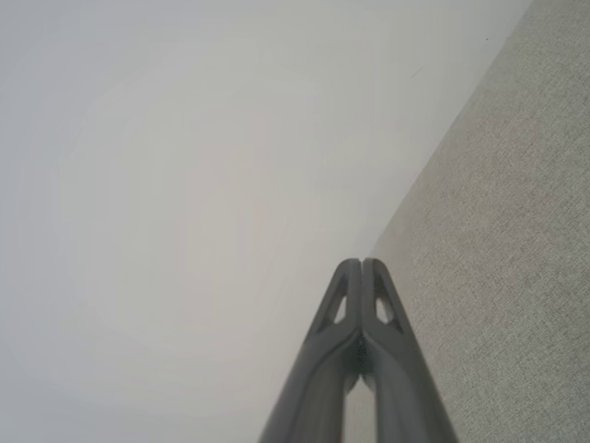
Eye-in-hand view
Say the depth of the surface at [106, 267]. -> About 62.8 cm.
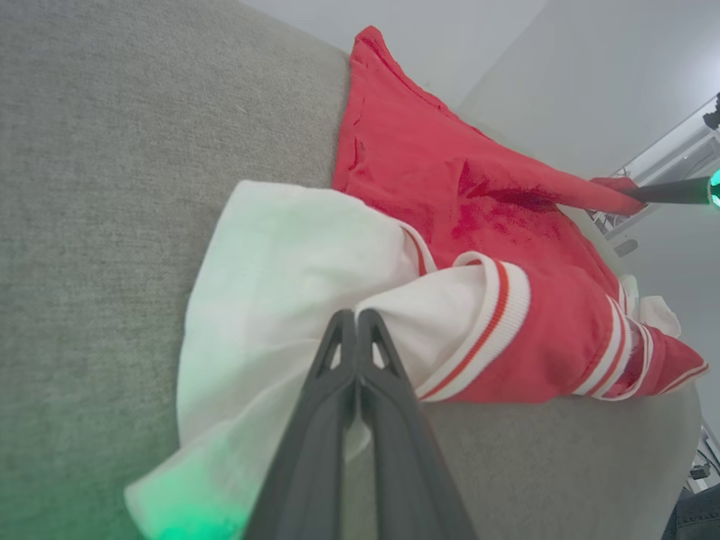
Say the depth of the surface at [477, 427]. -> About 16.2 cm.
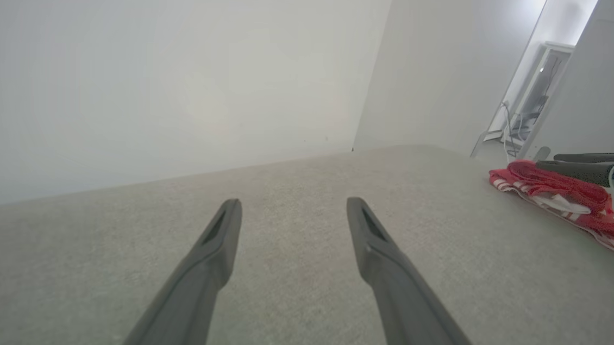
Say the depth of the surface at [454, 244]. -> About 25.1 cm.
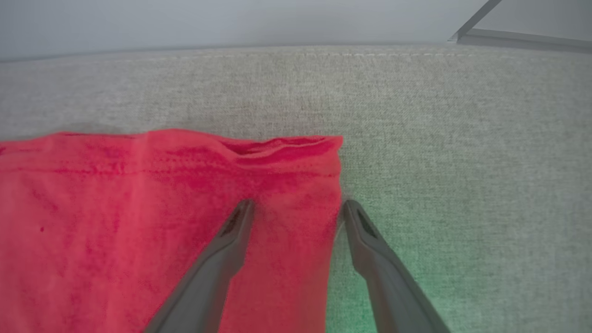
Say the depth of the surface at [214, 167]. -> About 11.5 cm.
